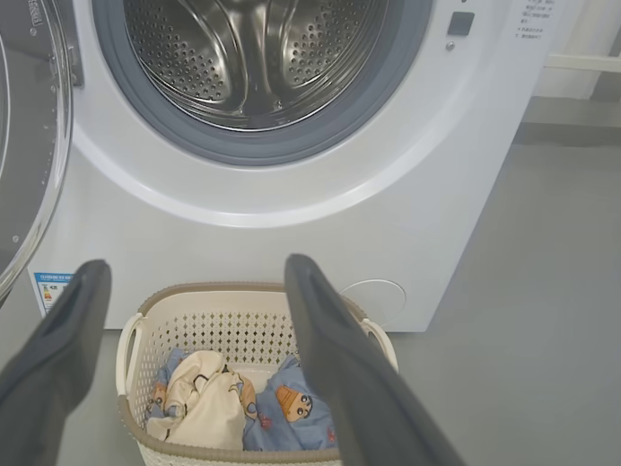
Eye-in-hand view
I wonder if the point at [550, 171] is further away from the camera than the basket at [210, 322]. Return JSON. Answer: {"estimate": true}
Answer this for the image: the point at [473, 301] closer to the camera than the point at [513, 407]? Return JSON. Answer: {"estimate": false}
What is the distance between the camera and the point at [141, 68] in m? Return JSON. Answer: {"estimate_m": 0.424}
Work out how far the point at [467, 358] is from the camera's viewpoint. (in m) Return JSON. Answer: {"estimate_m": 0.739}
If I'm looking through this camera, how far away is the point at [189, 265] in m? Return JSON. Answer: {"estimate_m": 0.577}
